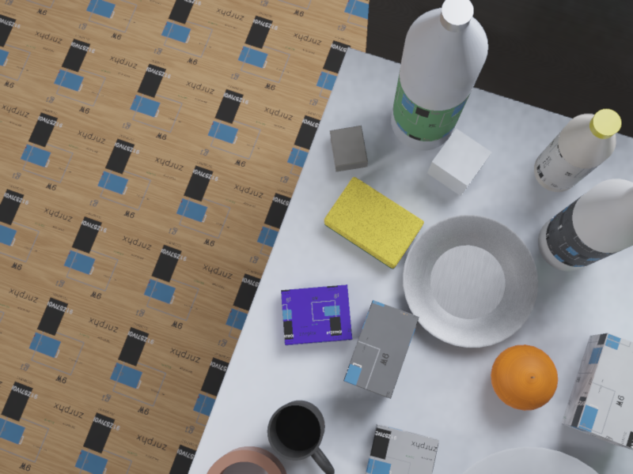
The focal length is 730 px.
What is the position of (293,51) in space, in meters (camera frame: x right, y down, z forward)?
(-0.064, -0.510, 2.019)

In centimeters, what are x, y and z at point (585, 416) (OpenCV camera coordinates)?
(31.8, 21.3, 86.8)

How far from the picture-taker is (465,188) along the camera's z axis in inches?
37.40

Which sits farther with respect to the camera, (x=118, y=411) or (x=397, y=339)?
(x=118, y=411)

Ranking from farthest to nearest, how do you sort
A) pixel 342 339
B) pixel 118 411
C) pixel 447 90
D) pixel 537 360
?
pixel 118 411
pixel 342 339
pixel 537 360
pixel 447 90

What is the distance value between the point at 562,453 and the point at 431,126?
433mm

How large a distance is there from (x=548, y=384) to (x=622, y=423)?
0.311 ft

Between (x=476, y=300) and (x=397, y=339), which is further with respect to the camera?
(x=476, y=300)

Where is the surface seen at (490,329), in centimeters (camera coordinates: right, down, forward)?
(22.3, 11.9, 94.4)

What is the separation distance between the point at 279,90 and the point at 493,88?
2.689 ft

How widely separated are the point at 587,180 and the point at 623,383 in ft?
0.905

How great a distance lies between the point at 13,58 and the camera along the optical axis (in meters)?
2.045

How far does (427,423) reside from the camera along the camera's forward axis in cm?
93.8

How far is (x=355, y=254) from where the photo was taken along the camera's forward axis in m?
0.981

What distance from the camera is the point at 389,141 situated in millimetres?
1009

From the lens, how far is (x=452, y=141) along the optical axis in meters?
0.948

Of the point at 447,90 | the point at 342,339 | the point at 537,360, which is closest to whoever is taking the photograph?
the point at 447,90

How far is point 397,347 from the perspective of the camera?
2.932ft

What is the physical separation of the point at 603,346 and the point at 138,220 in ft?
4.438

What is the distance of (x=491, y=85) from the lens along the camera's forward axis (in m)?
1.296

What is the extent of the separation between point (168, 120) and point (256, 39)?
0.332 m

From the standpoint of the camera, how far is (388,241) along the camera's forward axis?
3.134ft

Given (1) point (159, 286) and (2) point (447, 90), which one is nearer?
(2) point (447, 90)
